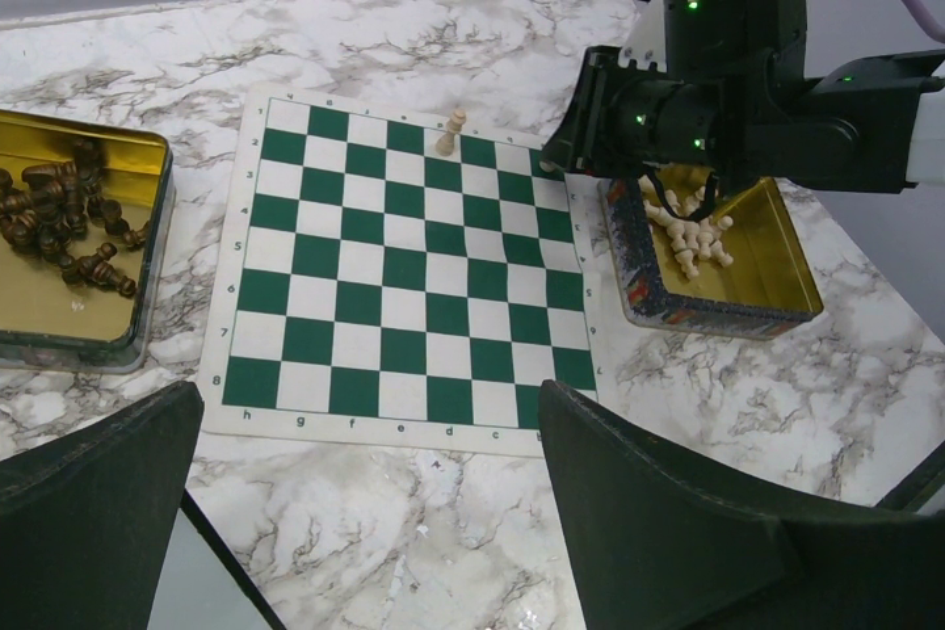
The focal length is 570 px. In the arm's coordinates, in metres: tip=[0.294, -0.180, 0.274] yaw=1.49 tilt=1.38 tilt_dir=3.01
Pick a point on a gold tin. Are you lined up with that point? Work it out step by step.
Gold tin: pixel (633, 263)
Where the gripper would land if lowered straight down: (287, 538)
Gap right in the picture ≈ 0.285 m
Gap up in the picture ≈ 0.236 m
Picture right, in the arm's axes = (cos(yaw), sin(yaw)) = (cos(1.49), sin(1.49)) = (0.081, 0.997)
Picture up, in the arm's axes = (-sin(yaw), cos(yaw)) = (-0.997, 0.081)
Move = gap right * picture right + gap up * picture up = 0.285 * (0.081, 0.997) + 0.236 * (-0.997, 0.081) = (-0.212, 0.303) m
Target = tip + move = (0.294, -0.180) + (-0.212, 0.303) = (0.082, 0.123) m
Length of the move = sqrt((-0.212)^2 + 0.303^2) = 0.370 m
Lined up (within 0.02 m)? 0.370 >= 0.02, so no
